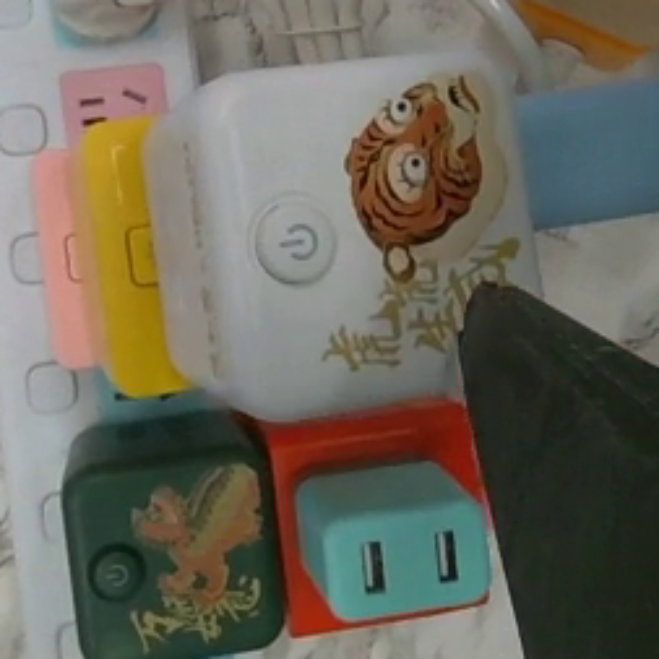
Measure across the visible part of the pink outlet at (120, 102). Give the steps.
Actual span ≈ 3.4 cm
Edge pixels: (63, 109), (166, 97)
Span in pixels = sqrt((166 - 63)^2 + (109 - 97)^2) = 104 px
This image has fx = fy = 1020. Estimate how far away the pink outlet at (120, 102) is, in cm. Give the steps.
Distance from the camera = focal length * actual span / span in pixels = 1020 * 3.4 / 104 = 33.3 cm
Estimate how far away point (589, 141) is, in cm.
19.3
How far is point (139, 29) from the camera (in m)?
0.34
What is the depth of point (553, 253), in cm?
35.5
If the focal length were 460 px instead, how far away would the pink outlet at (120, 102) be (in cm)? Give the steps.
Distance from the camera = focal length * actual span / span in pixels = 460 * 3.4 / 104 = 15.0 cm
